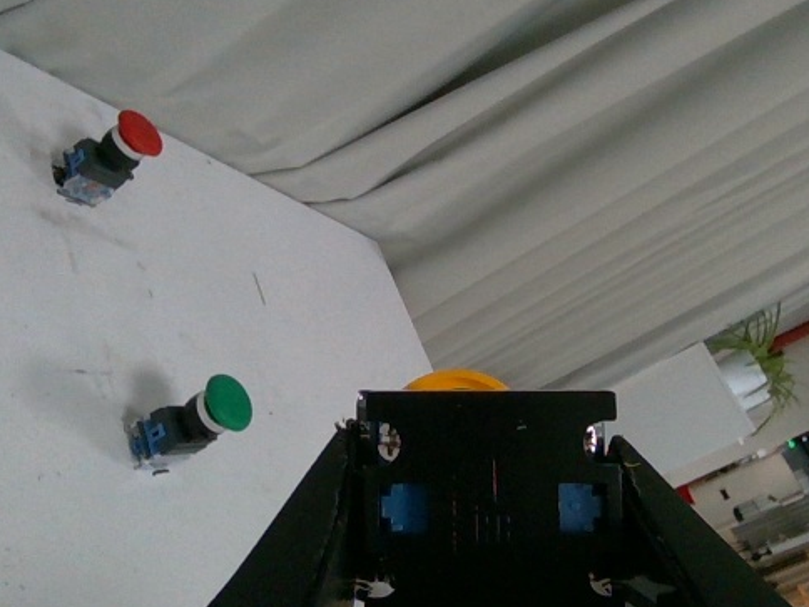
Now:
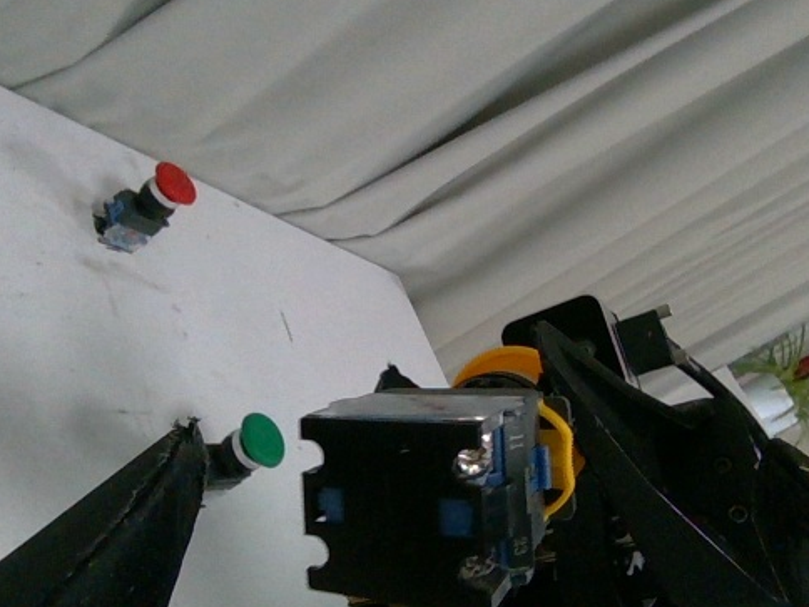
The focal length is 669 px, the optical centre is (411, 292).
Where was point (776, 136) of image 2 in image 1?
[764, 106]
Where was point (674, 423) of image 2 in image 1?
moved
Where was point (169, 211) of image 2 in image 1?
[133, 163]
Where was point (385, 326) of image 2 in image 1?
[362, 293]
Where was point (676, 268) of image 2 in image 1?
[658, 241]
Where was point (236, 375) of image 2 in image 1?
[204, 337]
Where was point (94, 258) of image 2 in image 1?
[52, 210]
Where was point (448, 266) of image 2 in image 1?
[428, 233]
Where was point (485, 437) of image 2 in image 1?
moved
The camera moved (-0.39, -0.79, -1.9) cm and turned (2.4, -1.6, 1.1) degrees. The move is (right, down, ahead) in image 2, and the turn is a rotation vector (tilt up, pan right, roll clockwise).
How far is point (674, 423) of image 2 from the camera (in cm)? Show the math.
Same point in image 1: it moved, so can't triangulate
Depth ≈ 18.6 cm
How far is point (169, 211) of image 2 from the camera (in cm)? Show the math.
Same point in image 1: (133, 163)
Lens distortion: small
With the camera's turn undone = (133, 163) rotated by (-2.4, 1.6, -1.1) degrees = (154, 198)
Disparity in x = 154 − 169 = -15 px
Pixels from centre = 154 − 411 = -257 px
Depth = (focal length × move right − pixels from centre × move ahead) / disparity = (669 × (-0.39) − (-257) × (-1.9)) / (-15) = (-260.91 − 488.3) / (-15) = -749.21 / (-15) = 49.9 cm
